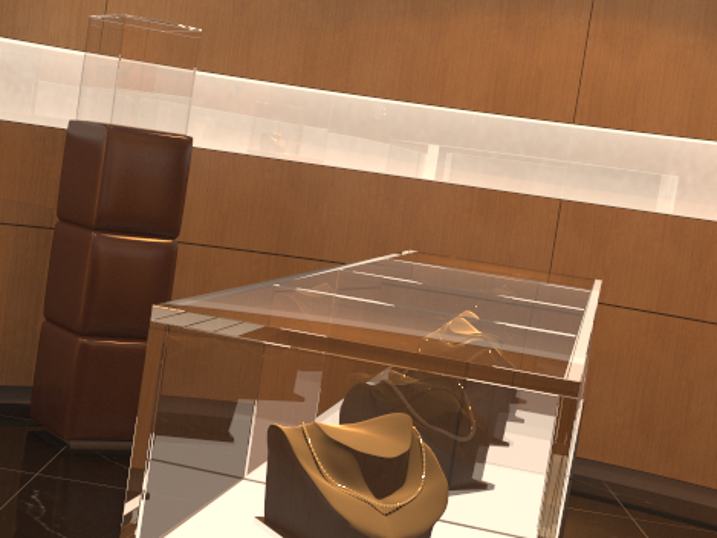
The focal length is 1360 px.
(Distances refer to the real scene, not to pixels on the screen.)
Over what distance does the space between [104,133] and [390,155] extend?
6.29 ft

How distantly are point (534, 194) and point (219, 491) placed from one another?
566 cm

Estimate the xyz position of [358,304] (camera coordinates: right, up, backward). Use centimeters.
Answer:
(0, -6, -238)

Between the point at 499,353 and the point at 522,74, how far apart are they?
5565 mm

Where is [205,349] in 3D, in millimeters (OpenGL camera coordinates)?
(-216, -114, -1911)

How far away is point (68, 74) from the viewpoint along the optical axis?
6.77m

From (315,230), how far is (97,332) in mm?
1667

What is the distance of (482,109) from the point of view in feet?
24.3

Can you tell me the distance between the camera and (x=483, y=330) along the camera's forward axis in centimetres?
227

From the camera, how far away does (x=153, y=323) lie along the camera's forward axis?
192 cm

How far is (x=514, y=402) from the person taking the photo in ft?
6.02

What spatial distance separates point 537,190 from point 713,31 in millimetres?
1192

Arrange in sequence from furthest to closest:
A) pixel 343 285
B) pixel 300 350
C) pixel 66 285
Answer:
pixel 66 285 → pixel 343 285 → pixel 300 350

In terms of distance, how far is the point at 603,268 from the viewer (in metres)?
7.34

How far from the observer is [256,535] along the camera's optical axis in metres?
1.91

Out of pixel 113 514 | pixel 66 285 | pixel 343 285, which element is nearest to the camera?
pixel 343 285

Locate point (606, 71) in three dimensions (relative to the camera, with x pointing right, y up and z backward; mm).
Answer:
(1294, 1045, -7305)

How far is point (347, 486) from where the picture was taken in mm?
1882

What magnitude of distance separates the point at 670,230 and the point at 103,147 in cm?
302

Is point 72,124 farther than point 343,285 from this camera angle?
Yes

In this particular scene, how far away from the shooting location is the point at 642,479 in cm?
735

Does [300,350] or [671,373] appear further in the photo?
[671,373]

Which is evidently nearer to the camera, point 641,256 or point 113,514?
point 113,514
